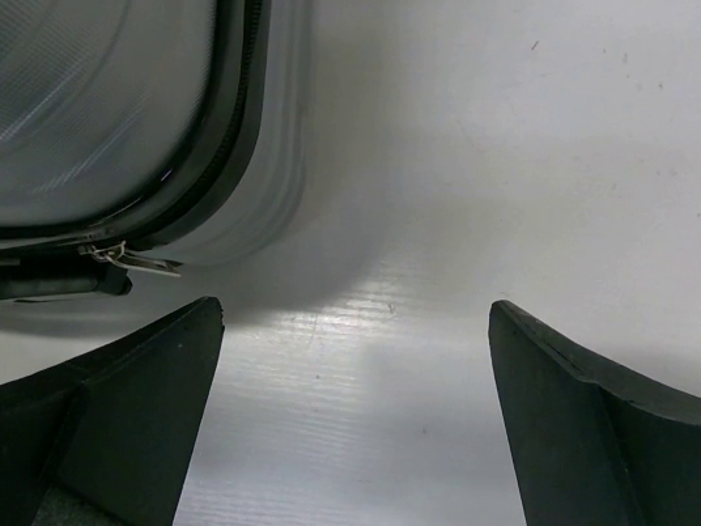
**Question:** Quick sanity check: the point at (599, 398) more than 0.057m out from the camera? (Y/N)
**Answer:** Y

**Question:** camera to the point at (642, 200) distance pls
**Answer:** 24.6cm.

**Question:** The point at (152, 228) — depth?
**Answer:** Estimated at 17.0cm.

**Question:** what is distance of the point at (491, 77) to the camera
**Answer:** About 27.1cm from the camera.

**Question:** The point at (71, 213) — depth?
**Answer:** Close to 15.1cm.

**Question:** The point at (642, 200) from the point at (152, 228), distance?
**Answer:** Estimated: 22.3cm.

